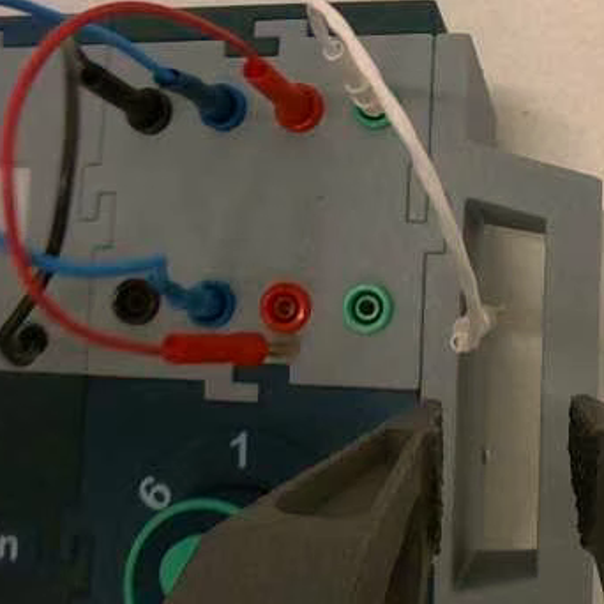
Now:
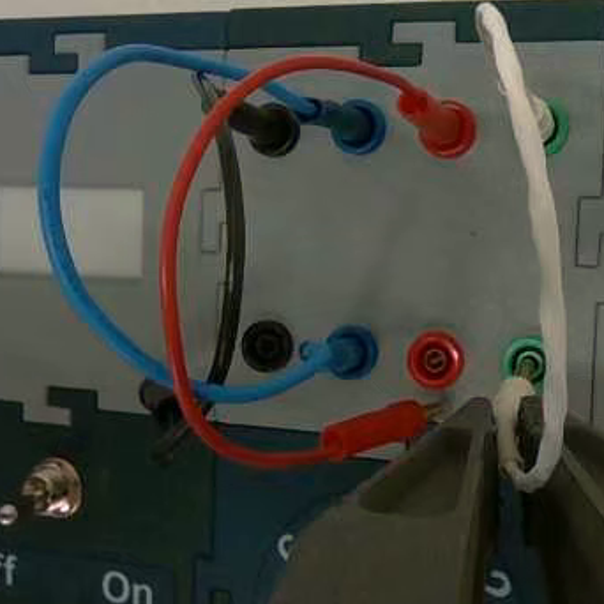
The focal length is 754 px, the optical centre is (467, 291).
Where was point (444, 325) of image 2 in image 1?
[293, 277]
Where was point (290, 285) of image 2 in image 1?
[157, 245]
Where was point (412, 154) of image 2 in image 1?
[268, 129]
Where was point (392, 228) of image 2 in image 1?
[250, 194]
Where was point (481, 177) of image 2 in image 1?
[327, 149]
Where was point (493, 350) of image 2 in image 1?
[336, 296]
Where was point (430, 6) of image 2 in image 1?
[286, 7]
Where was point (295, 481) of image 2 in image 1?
[157, 426]
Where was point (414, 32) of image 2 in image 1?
[272, 28]
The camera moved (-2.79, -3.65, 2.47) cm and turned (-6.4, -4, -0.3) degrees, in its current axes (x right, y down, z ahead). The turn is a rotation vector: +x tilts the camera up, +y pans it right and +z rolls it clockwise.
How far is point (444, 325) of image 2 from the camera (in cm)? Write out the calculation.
Same point in image 1: (293, 277)
Lens distortion: small
Without the rotation = (293, 277) rotated by (6.4, 4, 0.3) degrees = (347, 192)
Parallax in y = 192 − 325 = -133 px
Pixels from centre = 192 − 291 = -99 px
Depth = (focal length × move down − pixels from centre × move ahead) / parallax = (754 × (-3.65) − (-99) × 2.47) / (-133) = (-2752.1 − (-244.53)) / (-133) = -2507.57 / (-133) = 18.9 cm
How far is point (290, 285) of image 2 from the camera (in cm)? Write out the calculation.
Same point in image 1: (157, 245)
Lens distortion: small
Without the rotation = (157, 245) rotated by (6.4, 4, 0.3) degrees = (214, 160)
Parallax in y = 160 − 285 = -125 px
Pixels from centre = 160 − 291 = -131 px
Depth = (focal length × move down − pixels from centre × move ahead) / parallax = (754 × (-3.65) − (-131) × 2.47) / (-125) = (-2752.1 − (-323.57)) / (-125) = -2428.53 / (-125) = 19.4 cm
